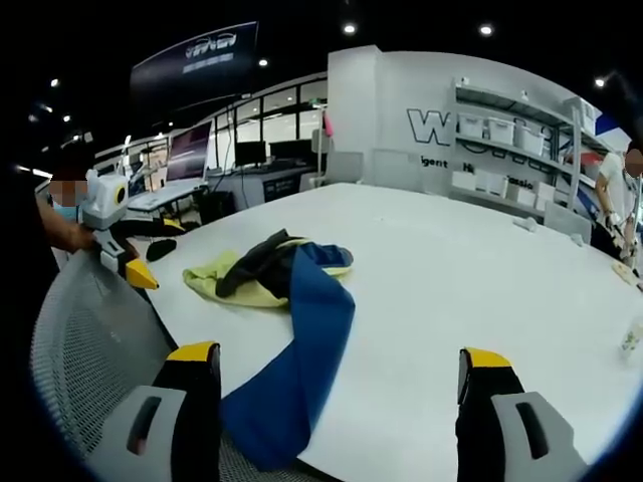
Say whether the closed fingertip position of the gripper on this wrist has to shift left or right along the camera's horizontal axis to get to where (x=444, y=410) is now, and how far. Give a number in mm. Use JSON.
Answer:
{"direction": "right", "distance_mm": 95}

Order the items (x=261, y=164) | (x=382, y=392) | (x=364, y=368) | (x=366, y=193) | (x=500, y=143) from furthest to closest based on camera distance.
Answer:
(x=261, y=164), (x=500, y=143), (x=366, y=193), (x=364, y=368), (x=382, y=392)

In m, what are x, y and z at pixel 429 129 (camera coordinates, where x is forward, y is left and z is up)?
(2.171, -1.213, 1.553)

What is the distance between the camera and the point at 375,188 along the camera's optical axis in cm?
113.1

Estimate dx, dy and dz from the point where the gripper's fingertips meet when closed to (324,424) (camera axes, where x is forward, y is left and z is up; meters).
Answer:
(0.014, 0.020, -0.098)

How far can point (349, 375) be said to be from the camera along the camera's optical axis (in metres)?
0.19

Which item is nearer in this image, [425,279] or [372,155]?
[425,279]

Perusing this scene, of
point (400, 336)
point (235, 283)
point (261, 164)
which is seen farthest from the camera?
point (261, 164)

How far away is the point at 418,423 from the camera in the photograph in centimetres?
13.4

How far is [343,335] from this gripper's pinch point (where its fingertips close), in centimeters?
11.6

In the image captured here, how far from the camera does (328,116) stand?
2455 millimetres

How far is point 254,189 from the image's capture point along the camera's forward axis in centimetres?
220.5

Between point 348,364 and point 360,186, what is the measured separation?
3.614 ft

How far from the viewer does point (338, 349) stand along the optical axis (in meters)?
0.22

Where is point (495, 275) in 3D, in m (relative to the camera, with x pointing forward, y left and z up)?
(0.343, -0.334, -0.050)

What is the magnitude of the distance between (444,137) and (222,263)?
2788mm

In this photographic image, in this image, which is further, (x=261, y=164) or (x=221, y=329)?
(x=261, y=164)

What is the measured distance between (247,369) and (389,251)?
0.35 m

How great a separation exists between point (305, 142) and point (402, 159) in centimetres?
226.4

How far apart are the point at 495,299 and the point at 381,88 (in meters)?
2.93

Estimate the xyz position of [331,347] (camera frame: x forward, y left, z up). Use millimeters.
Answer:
(220, 3, -108)

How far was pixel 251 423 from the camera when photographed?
13.4 centimetres

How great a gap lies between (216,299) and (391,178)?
156.3cm

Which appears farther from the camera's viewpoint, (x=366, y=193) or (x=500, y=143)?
(x=500, y=143)

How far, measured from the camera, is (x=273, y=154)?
3663 millimetres

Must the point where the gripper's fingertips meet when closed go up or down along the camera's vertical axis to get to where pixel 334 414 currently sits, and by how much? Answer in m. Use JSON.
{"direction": "down", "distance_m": 0.093}

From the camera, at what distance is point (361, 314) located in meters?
0.28
